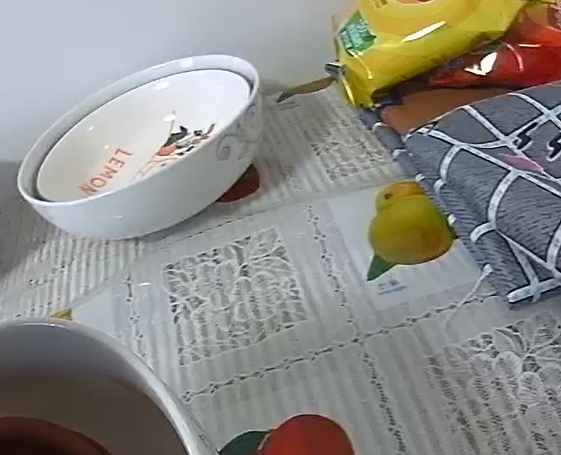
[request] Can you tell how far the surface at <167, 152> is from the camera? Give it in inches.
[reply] 17.1 in.
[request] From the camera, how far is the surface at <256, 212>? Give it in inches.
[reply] 14.3 in.
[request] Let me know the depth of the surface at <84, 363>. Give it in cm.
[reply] 12.8 cm.
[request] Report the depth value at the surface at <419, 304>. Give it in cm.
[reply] 27.5 cm.
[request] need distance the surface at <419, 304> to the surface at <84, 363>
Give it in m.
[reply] 0.194 m.
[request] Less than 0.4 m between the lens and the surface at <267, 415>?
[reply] Yes.
